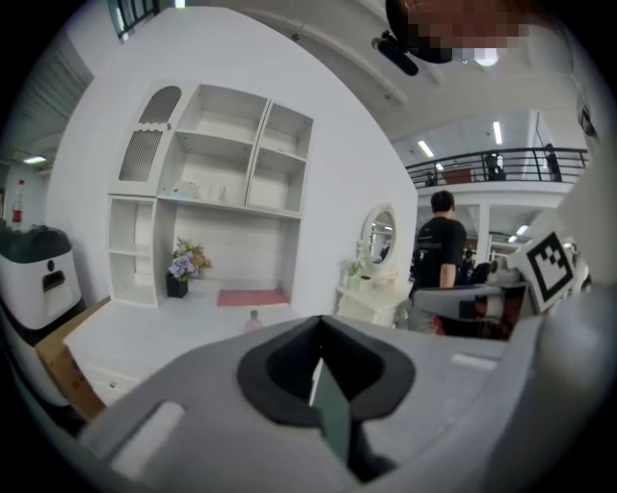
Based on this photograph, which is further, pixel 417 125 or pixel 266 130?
pixel 417 125

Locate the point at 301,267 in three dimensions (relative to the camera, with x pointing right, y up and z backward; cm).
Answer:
(-7.8, -16.3, -105.7)

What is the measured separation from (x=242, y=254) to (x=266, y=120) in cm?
77.2

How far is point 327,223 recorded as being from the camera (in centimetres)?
113.0

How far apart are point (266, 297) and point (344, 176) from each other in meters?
1.109

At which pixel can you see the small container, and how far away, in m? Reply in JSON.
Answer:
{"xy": [254, 321], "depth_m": 0.481}

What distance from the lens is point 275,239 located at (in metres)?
0.950

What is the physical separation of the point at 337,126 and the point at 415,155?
3920 millimetres

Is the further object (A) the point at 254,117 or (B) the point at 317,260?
(B) the point at 317,260

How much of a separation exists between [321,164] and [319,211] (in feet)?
1.220

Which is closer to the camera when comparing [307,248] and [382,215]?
[307,248]

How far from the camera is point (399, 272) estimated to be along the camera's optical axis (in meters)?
1.739

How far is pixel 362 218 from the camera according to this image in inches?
52.19

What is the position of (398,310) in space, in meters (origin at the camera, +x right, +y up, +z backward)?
(0.689, -0.523, -1.000)

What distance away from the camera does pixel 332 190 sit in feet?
3.643

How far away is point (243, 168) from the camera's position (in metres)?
0.784

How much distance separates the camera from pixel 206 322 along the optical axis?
0.506 metres

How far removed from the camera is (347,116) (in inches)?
43.61
